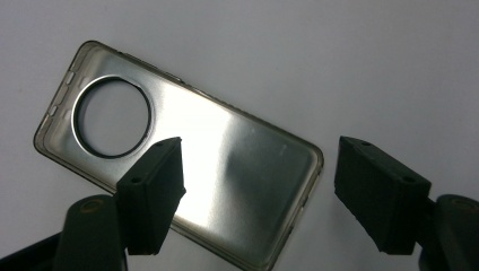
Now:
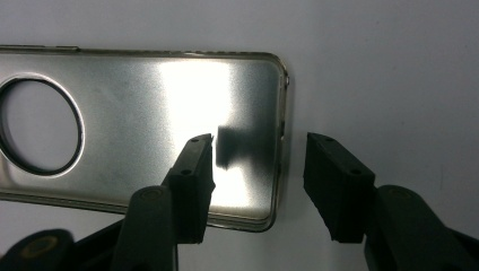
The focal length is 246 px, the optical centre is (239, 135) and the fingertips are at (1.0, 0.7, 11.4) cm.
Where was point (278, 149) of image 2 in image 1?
[294, 215]
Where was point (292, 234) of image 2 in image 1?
out of view
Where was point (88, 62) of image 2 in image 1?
[184, 93]
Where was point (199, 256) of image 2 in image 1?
out of view
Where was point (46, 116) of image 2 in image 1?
[124, 113]
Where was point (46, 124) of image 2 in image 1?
[120, 118]
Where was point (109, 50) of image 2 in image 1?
[204, 92]
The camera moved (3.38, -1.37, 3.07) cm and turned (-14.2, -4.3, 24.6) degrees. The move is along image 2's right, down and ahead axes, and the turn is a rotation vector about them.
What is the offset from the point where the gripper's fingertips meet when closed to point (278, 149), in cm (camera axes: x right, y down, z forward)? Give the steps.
Same point in image 1: (294, 215)
Lens distortion: small
With the camera's turn undone = (294, 215) rotated by (14.2, 4.3, -24.6) degrees = (326, 121)
Parallax in x = 326 - 278 = 48 px
Pixels from centre = 326 - 239 = 87 px
Depth = (focal length * move right - pixels from centre * move ahead) / parallax = (246 * 3.38 - 87 * 3.07) / 48 = (831.48 - 267.09) / 48 = 564.39 / 48 = 11.8 cm
Right of the camera = (x - centre x) * depth / focal length = (278 - 239) * 11.8 / 246 = 1.9 cm
Down from the camera = (y - centre y) * depth / focal length = (149 - 135) * 11.8 / 246 = 0.7 cm
Offset = (right, down, depth) - fingertips = (1.9, 0.7, 11.8) - (1.0, 0.7, 11.4) = (0.9, 0.0, 0.4) cm
Is that point where the fingertips would close? yes
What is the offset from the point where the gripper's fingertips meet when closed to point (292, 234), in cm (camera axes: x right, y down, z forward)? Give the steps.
Same point in image 1: out of view, so can't triangulate
Depth ~ 12.1 cm
Right of the camera = (x - centre x) * depth / focal length = (292 - 239) * 12.1 / 246 = 2.6 cm
Down from the camera = (y - centre y) * depth / focal length = (234 - 135) * 12.1 / 246 = 4.9 cm
Offset = (right, down, depth) - fingertips = (2.6, 4.9, 12.1) - (1.0, 0.7, 11.4) = (1.6, 4.2, 0.7) cm
Is that point where the fingertips would close? no
